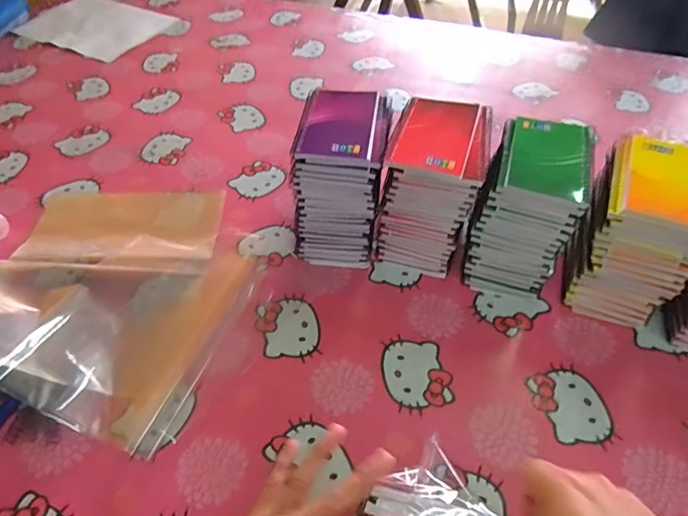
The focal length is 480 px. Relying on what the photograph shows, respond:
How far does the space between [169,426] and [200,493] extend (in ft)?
0.242

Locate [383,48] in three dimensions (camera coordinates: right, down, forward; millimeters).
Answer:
(83, -443, 1006)

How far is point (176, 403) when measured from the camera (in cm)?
49.8

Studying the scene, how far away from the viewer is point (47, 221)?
668 millimetres

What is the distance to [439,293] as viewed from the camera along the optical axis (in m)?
0.596

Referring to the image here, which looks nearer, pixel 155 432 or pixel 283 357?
pixel 155 432

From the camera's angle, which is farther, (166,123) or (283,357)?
(166,123)

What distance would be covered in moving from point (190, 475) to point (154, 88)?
72.4cm

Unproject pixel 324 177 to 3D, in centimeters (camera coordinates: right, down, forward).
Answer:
(-2.2, -8.9, 52.7)

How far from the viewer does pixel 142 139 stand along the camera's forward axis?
0.792m

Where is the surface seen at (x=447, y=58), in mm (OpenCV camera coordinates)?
(217, -418, 1001)

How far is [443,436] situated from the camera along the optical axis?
48.3 cm

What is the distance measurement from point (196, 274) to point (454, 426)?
1.165 ft

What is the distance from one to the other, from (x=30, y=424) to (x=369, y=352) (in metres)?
0.356

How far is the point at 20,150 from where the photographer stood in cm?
78.3

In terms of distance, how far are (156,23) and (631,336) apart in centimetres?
108.4

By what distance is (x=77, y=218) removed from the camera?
667 millimetres

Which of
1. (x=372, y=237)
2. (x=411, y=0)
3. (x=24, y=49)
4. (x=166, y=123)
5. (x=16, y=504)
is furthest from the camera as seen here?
(x=411, y=0)

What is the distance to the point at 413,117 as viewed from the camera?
54.2 centimetres

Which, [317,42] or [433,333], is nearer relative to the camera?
[433,333]

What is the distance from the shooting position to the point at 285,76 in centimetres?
93.4

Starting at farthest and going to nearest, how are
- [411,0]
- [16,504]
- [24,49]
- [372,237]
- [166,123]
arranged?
[411,0]
[24,49]
[166,123]
[372,237]
[16,504]

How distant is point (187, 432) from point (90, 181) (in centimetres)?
44.8
